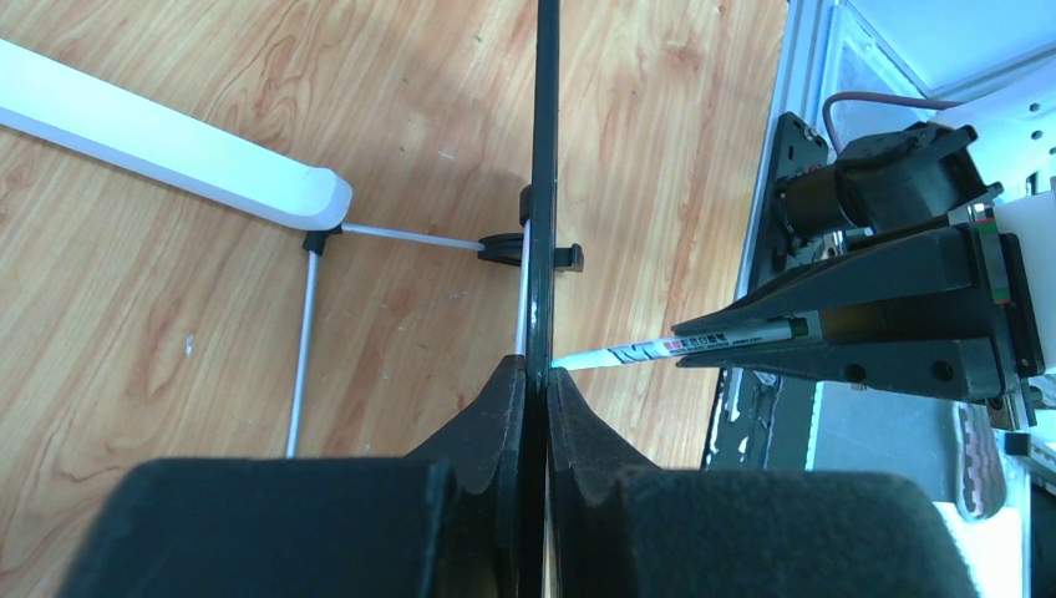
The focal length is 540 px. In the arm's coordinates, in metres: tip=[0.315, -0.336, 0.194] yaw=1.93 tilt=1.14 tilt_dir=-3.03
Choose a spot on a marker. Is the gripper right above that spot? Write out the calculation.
Marker: pixel (775, 330)
Where the gripper would land: (388, 390)
Gap right in the picture ≈ 0.143 m
Gap up in the picture ≈ 0.028 m
Picture right, in the arm's axes = (cos(yaw), sin(yaw)) = (cos(1.93), sin(1.93)) = (-0.352, 0.936)
Picture up, in the arm's axes = (-sin(yaw), cos(yaw)) = (-0.936, -0.352)
Move = gap right · picture right + gap up · picture up = 0.143 · (-0.352, 0.936) + 0.028 · (-0.936, -0.352) = (-0.077, 0.124) m
Target = tip + move = (0.315, -0.336) + (-0.077, 0.124) = (0.238, -0.212) m
Distance to move = √((-0.077)² + 0.124²) = 0.146 m
Lined up (within 0.02 m)? 0.146 ≥ 0.02, so no
